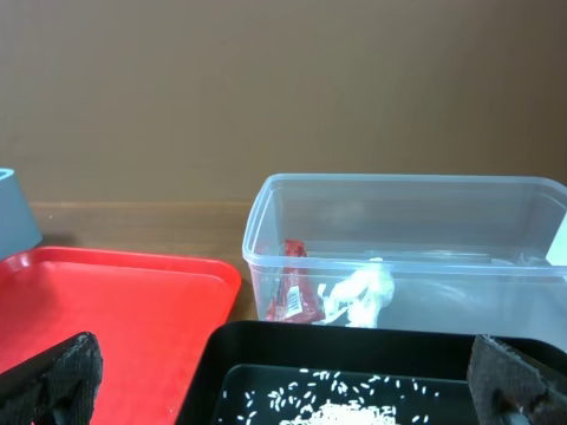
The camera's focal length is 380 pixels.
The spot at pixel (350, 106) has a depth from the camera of 22.4 in.
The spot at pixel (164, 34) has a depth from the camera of 21.2 in.
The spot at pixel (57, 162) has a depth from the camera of 24.9 in.
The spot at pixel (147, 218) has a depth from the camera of 23.0 in.
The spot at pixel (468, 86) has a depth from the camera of 21.6 in.
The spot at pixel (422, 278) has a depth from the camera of 10.8 in.
